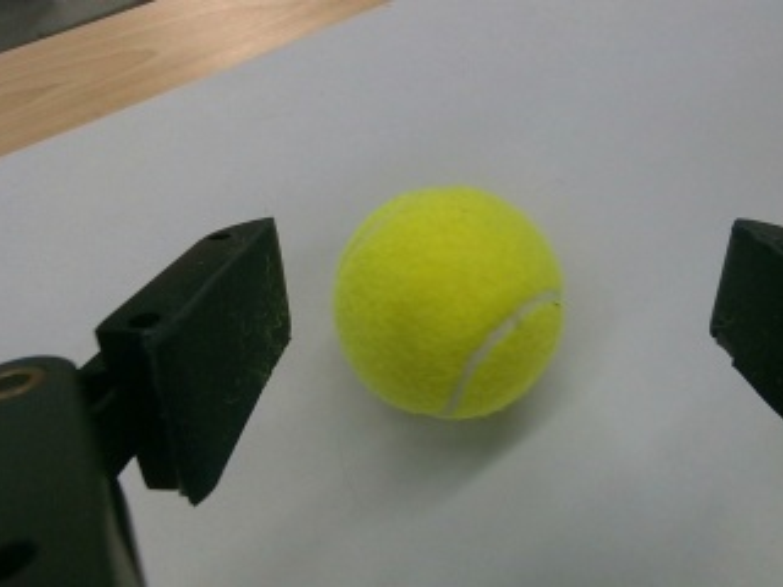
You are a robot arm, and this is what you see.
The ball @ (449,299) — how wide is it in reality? About 60 mm.
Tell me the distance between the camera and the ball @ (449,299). About 124 mm from the camera.
